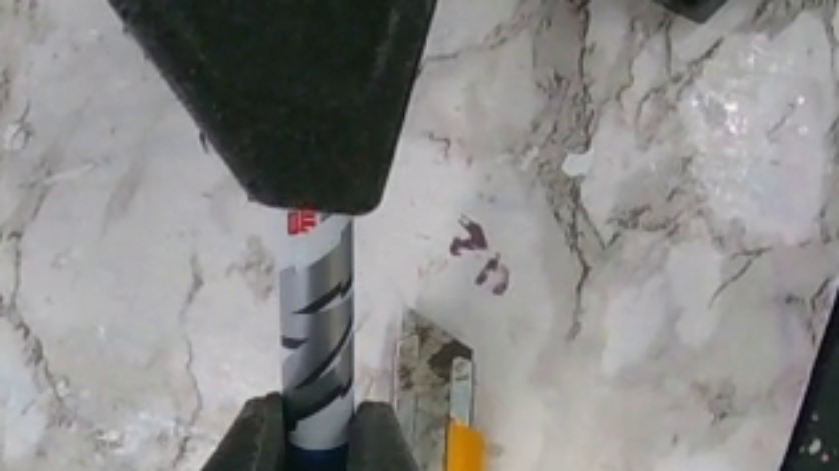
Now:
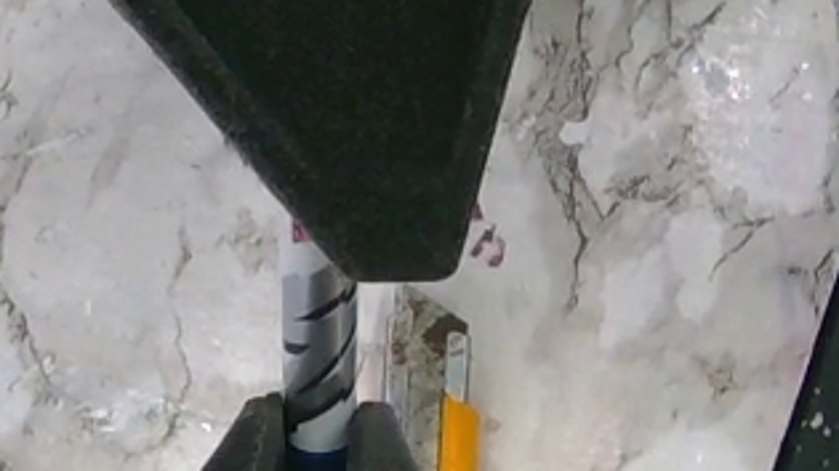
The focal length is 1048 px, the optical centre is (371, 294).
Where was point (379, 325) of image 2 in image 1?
[386, 351]
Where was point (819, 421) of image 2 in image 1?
[817, 447]
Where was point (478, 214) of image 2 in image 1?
[481, 242]
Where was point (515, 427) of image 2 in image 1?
[518, 451]
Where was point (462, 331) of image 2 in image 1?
[466, 356]
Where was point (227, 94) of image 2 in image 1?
moved
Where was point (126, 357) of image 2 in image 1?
[138, 381]
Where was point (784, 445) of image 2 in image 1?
out of view
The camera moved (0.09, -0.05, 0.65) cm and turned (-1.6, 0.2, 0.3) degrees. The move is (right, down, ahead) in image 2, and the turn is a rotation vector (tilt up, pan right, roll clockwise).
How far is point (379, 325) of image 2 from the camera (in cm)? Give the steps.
In image 1: (386, 351)
Lens distortion: small
Corrected for the turn = (386, 351) rotated by (1.6, -0.2, -0.3) degrees = (383, 322)
Parallax in x = 383 - 379 = 4 px, too small to triangulate
Depth: about 26.4 cm
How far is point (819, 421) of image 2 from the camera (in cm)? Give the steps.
In image 1: (817, 447)
Lens distortion: small
Corrected for the turn = (817, 447) rotated by (1.6, -0.2, -0.3) degrees = (812, 415)
Parallax in x = 812 - 819 = -7 px, too small to triangulate
Depth: about 26.0 cm
